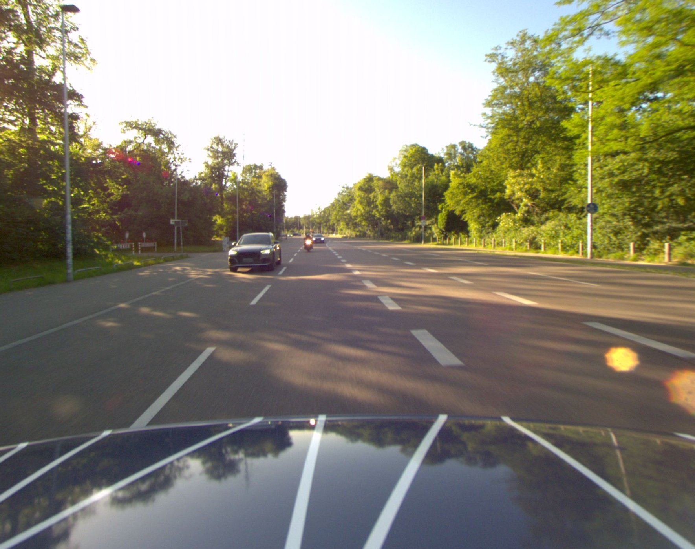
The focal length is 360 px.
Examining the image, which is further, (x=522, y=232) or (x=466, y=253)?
(x=522, y=232)

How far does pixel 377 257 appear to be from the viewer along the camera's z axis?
20932 millimetres

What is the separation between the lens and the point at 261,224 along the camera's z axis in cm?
6421

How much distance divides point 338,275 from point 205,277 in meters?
5.33

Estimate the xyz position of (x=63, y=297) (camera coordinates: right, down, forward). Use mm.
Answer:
(-8404, 674, 10091)

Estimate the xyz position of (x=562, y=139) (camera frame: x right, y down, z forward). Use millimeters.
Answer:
(19613, -12542, 33304)

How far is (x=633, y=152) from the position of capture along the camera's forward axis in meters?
18.5

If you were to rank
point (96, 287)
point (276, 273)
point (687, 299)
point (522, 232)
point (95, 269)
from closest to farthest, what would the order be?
point (687, 299) < point (96, 287) < point (276, 273) < point (95, 269) < point (522, 232)

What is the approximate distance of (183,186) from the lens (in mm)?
36012

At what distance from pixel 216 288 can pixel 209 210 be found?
3615cm

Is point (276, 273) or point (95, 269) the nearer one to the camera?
point (276, 273)

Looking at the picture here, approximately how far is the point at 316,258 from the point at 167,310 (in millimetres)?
15328

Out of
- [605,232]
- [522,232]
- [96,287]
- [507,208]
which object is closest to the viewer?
[96,287]

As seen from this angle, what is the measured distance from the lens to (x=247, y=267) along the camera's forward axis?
47.3 feet

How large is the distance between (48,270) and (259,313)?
1539cm

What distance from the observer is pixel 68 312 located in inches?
312

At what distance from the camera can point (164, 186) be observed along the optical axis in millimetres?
36279

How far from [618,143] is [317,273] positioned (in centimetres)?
1511

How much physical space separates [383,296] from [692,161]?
19633 mm

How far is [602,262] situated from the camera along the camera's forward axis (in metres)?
17.2

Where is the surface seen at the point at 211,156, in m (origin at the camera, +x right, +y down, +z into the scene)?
(-29.70, -25.57, 73.01)

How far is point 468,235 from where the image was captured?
3864cm

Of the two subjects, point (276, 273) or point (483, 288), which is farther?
point (276, 273)
